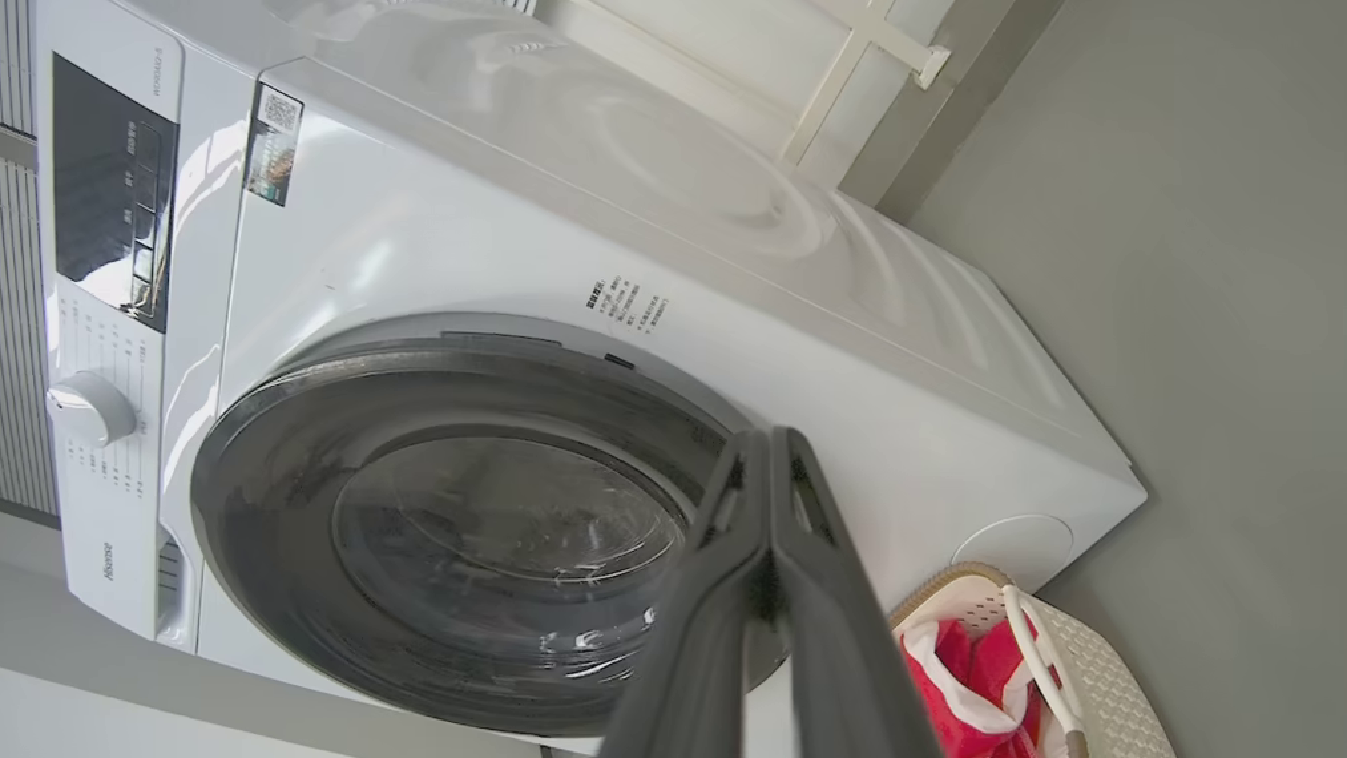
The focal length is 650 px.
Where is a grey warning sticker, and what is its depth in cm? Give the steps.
Pixel: (278, 112)
Edge pixels: (264, 197), (281, 94)
Apparent size = √((281 - 264)² + (197 - 94)²) = 104 px
Physical size ≈ 6.3 cm
Depth = focal length × physical size / apparent size = 650 × 6.3 / 104 = 39.4 cm
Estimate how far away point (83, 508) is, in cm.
54.8
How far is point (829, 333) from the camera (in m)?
0.475
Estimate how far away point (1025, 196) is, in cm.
96.8
